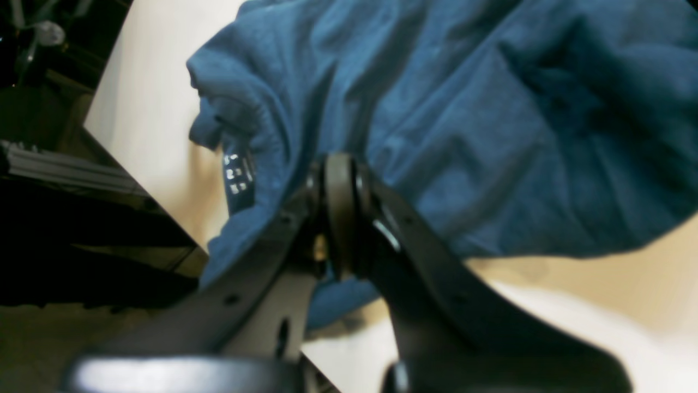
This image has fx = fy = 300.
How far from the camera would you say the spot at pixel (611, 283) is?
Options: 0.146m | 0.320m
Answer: 0.146m
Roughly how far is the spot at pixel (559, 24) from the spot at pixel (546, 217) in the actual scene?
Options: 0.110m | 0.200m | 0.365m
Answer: 0.110m
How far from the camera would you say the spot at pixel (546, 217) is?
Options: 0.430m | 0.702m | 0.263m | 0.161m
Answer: 0.161m
